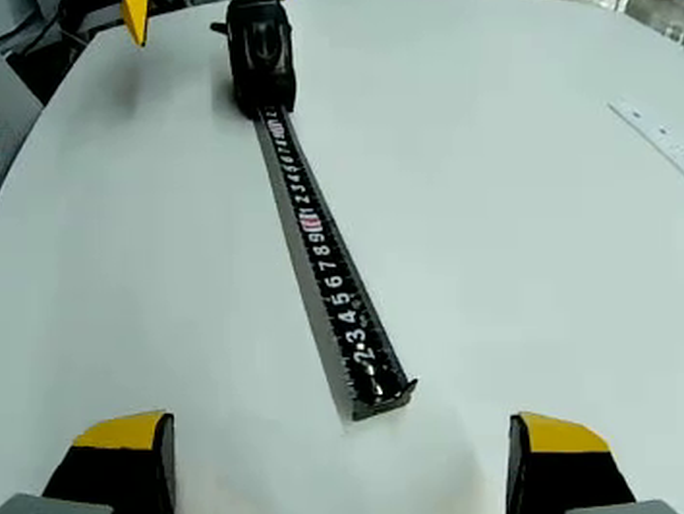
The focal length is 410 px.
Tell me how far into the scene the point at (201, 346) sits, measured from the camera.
approximately 17.5 cm
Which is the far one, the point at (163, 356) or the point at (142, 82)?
the point at (142, 82)
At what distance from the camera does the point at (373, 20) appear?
approximately 44.4 cm
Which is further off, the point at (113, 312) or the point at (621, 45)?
the point at (621, 45)
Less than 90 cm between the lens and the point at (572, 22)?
yes
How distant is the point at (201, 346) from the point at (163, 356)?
approximately 1.9 cm
